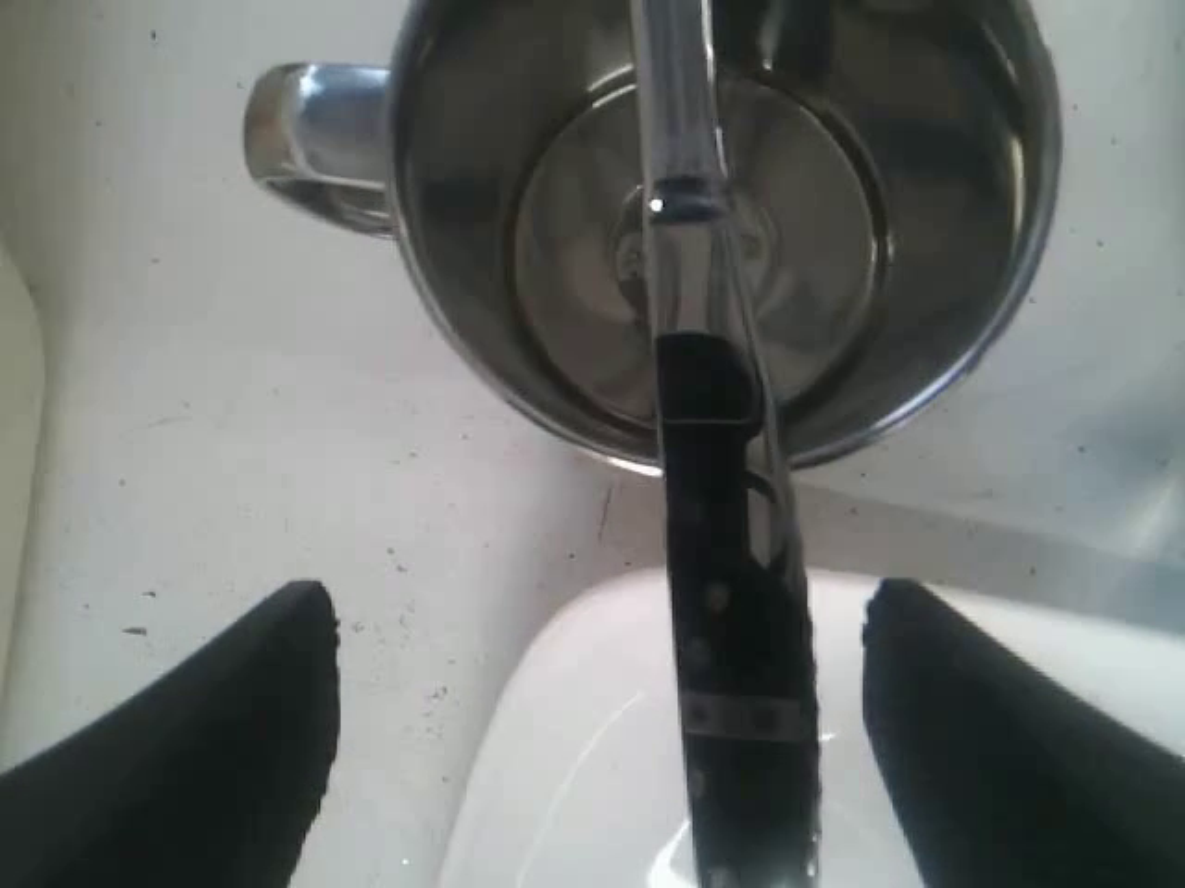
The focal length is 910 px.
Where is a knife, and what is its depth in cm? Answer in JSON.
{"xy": [726, 557], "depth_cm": 10.2}
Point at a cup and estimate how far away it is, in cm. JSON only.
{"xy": [556, 241], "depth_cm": 18.9}
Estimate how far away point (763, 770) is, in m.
0.101
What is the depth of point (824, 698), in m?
0.183
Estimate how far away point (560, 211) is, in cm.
18.9
